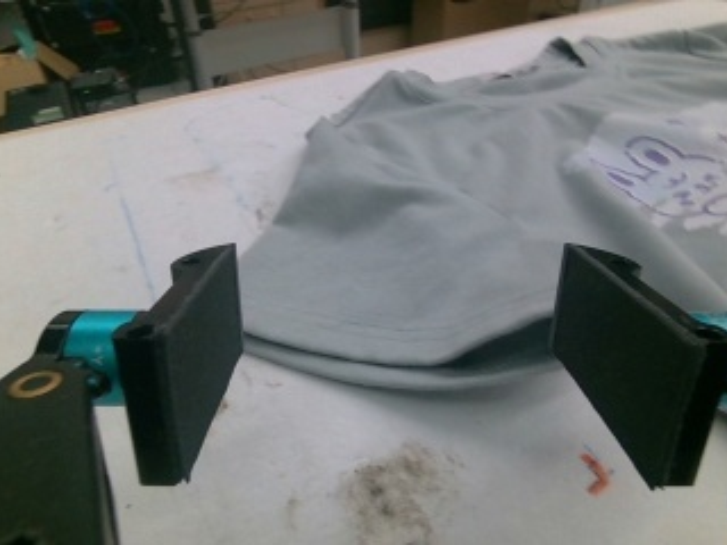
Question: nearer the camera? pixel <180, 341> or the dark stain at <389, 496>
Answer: pixel <180, 341>

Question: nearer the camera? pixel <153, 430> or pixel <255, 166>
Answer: pixel <153, 430>

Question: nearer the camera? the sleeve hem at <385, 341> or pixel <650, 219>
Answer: sleeve hem at <385, 341>

